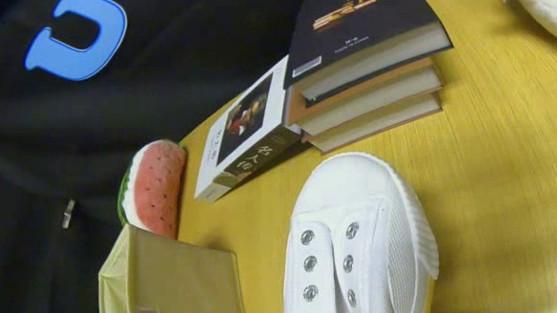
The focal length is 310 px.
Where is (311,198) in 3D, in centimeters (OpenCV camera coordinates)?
(1.9, 2.8, 18.0)

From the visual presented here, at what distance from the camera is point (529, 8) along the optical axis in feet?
0.814

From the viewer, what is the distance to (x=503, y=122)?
260 millimetres

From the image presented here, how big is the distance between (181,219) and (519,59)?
0.716m

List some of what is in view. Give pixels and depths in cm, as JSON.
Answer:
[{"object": "white shoe", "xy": [355, 249], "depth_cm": 13.9}]

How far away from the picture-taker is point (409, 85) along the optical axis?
300mm

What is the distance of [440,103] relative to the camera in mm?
332

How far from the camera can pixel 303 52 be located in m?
0.359

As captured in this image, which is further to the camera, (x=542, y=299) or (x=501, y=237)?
(x=501, y=237)

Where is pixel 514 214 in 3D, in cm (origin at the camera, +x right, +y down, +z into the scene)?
(19.8, 4.9, 20.6)

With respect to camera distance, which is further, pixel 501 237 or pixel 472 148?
pixel 472 148

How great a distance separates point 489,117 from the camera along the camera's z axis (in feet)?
0.900

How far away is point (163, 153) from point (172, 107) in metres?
0.220

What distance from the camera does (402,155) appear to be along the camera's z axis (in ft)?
1.091

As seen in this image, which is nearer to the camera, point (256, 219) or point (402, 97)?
point (402, 97)

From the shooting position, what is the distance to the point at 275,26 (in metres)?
0.701

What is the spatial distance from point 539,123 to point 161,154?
74.8cm

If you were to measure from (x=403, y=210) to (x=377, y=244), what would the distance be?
0.078 ft
